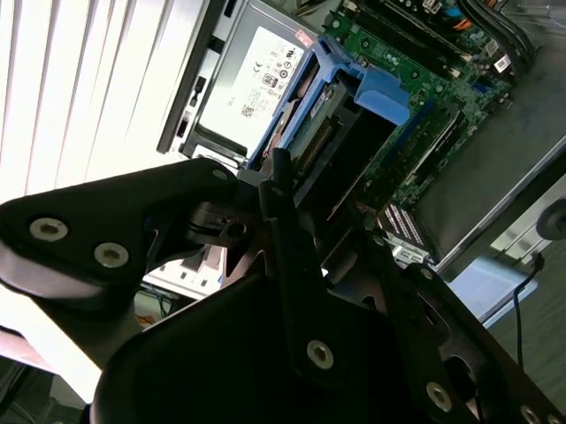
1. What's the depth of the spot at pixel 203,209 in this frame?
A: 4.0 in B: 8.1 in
A
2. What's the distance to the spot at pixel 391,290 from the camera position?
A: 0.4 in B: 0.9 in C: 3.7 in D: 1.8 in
C
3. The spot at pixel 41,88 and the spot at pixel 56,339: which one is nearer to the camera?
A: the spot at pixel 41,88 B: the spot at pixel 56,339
B
